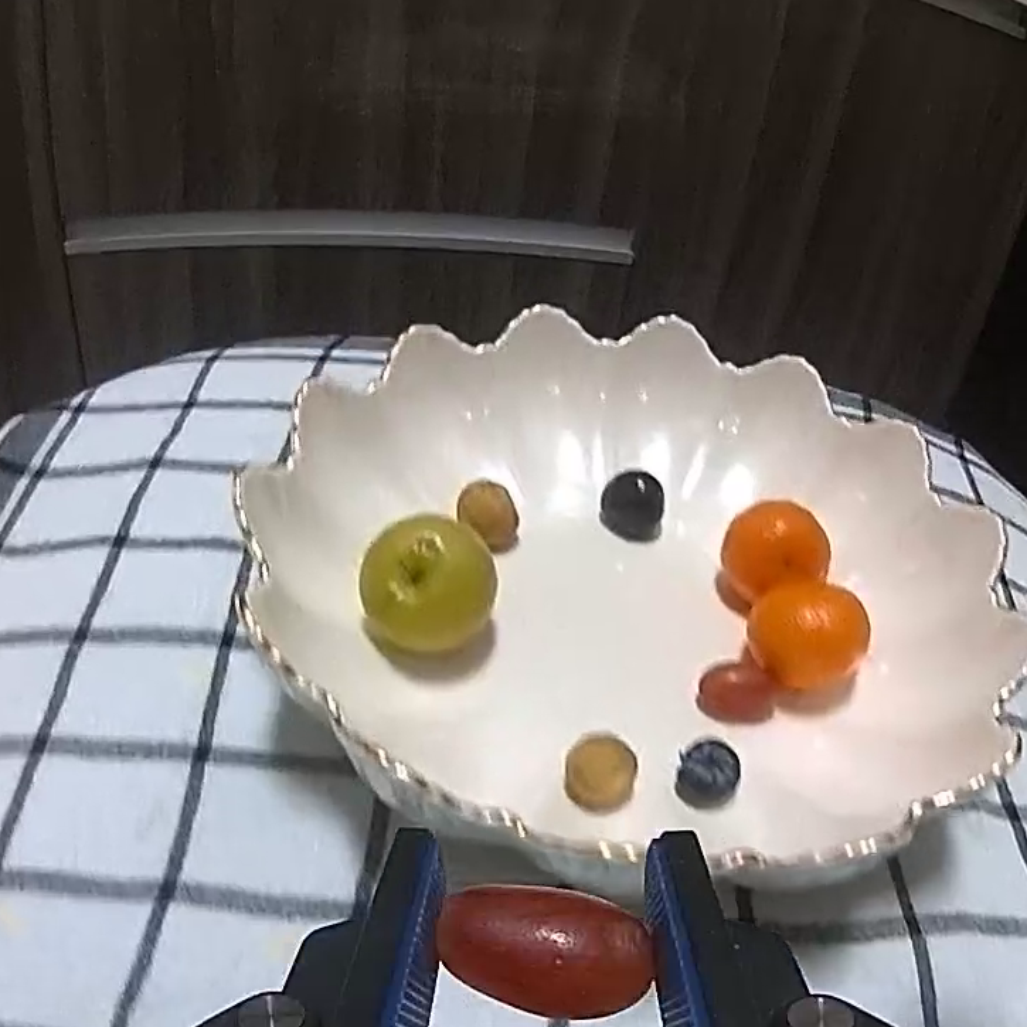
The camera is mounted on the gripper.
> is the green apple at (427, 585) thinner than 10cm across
Yep.
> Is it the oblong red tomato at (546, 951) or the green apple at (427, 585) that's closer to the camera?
The oblong red tomato.
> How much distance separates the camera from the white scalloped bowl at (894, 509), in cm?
35.2cm.
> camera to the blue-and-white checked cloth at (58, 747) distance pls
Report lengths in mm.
270mm.
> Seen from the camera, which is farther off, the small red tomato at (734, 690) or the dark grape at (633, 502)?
The dark grape.
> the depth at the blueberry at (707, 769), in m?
0.279m.
